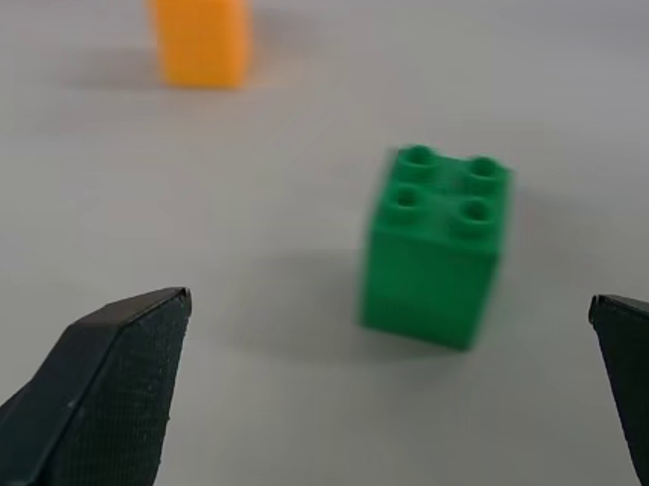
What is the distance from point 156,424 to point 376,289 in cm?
7.6

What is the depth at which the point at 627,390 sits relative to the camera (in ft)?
0.284

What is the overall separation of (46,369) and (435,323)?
99mm

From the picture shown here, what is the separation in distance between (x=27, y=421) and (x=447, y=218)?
101mm

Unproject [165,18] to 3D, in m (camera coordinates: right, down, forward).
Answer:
(-0.059, -0.083, 0.226)

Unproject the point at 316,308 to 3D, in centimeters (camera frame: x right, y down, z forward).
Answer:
(-0.2, 1.8, 15.9)

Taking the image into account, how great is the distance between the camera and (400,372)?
144 mm

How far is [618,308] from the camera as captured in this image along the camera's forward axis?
9.3 cm

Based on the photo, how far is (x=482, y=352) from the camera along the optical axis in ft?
0.480

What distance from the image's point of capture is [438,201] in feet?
0.471

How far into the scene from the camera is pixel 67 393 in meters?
0.065

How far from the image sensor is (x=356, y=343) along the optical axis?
0.151 metres

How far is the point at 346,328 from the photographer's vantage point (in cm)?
15.4

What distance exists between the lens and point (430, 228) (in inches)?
5.39

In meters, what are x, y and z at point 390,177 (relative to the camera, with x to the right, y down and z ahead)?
(0.017, -0.016, 0.151)
